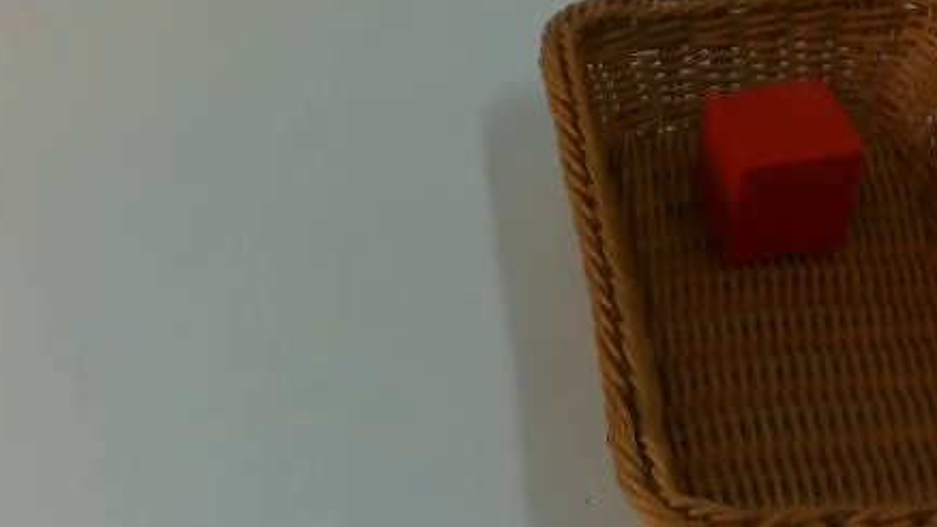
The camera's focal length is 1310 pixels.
the cube at (785, 168) how wide
In centimeters, please. Answer: 6.4 centimeters
Report the depth value at the basket at (603, 305). In centimeters, please. Answer: 45.2 centimeters
From this vantage point, how far off is the cube at (785, 168)? In centimeters, please. Answer: 49.4 centimeters
